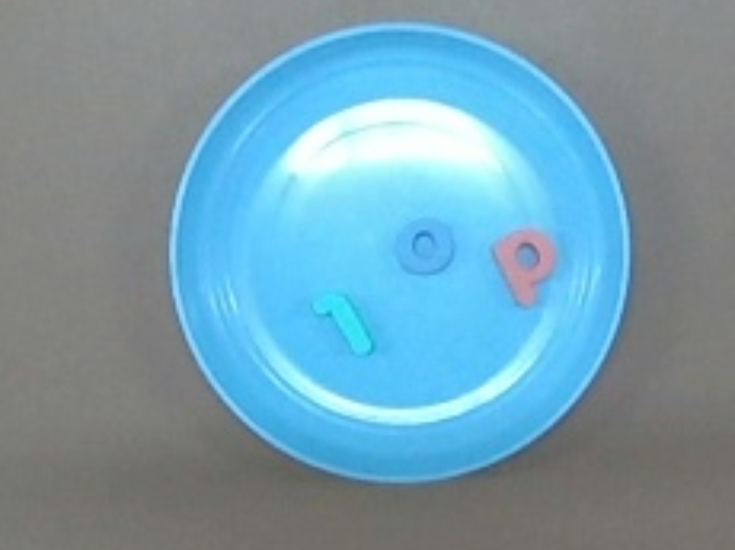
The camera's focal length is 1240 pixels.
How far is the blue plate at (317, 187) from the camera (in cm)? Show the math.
Actual span: about 19.9 cm
Edges: (167, 254), (631, 254)
Apparent span = 631 - 167 = 464 px
Distance from the camera = focal length * actual span / apparent span = 1240 * 19.9 / 464 = 53.2 cm
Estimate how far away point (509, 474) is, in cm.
56.5
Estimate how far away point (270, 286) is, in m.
0.553
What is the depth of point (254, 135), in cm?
54.2
